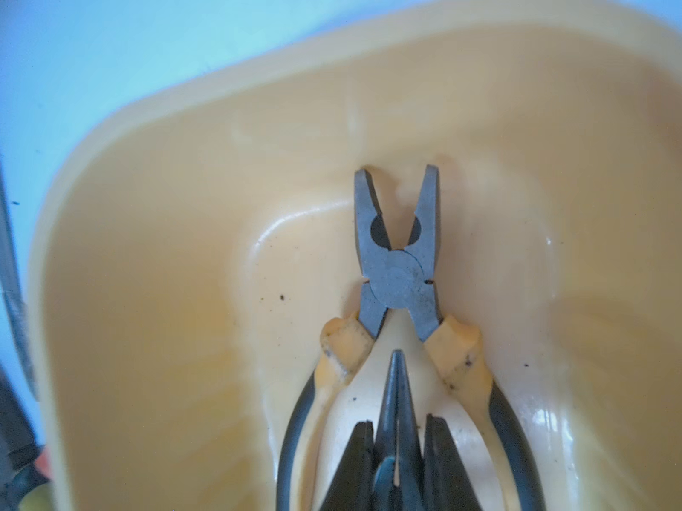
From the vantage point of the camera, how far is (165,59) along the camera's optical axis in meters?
0.159

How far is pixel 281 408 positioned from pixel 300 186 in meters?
0.094

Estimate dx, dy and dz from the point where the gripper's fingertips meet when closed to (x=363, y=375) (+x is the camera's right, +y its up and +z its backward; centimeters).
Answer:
(-0.5, 0.6, -2.8)

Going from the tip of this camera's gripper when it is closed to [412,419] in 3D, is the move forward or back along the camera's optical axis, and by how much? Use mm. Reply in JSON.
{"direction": "back", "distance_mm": 17}

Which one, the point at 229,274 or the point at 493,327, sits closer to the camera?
the point at 493,327

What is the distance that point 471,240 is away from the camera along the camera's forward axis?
0.103 m

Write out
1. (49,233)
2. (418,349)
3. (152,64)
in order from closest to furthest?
(49,233), (418,349), (152,64)

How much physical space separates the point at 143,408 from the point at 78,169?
0.071m

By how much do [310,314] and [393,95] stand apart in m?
0.086

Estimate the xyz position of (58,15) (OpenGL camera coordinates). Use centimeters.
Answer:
(-14.5, 11.6, -18.0)

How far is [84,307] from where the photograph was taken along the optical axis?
0.092m

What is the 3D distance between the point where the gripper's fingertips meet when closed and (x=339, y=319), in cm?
3.9

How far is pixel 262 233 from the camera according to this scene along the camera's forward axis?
12.8 centimetres

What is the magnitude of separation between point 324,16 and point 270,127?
81 mm

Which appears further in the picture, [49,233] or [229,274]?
[229,274]

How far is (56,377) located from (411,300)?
0.336 ft

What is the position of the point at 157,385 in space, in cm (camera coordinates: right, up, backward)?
(-6.2, -4.2, -10.7)

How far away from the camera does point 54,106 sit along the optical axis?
183 mm

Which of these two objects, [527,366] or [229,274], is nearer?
[527,366]

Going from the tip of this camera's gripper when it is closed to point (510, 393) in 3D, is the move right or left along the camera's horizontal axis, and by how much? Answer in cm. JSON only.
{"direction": "right", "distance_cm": 5.1}

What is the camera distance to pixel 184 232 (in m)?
0.105

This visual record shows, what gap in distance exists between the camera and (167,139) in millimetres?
80

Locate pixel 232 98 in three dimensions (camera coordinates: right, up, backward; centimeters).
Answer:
(-2.4, 3.3, -7.1)

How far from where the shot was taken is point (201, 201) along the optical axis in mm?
100

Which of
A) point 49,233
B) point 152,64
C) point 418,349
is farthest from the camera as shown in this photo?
point 152,64

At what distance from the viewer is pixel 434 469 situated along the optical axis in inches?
2.22

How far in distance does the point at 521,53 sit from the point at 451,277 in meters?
0.071
